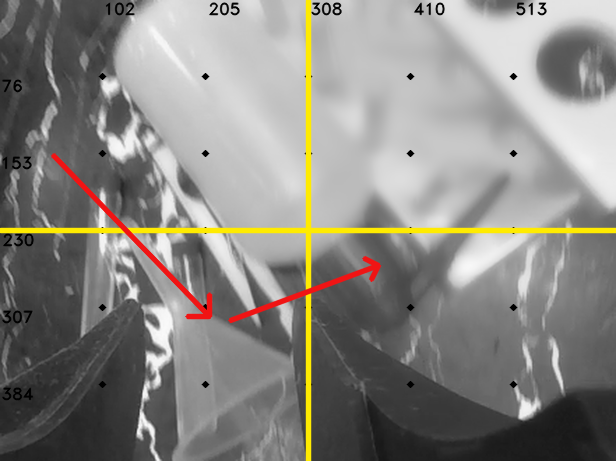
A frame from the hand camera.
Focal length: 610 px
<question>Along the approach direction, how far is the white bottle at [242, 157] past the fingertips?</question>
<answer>0.076 metres</answer>
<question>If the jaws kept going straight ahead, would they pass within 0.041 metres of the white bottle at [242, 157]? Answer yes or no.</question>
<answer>Yes</answer>
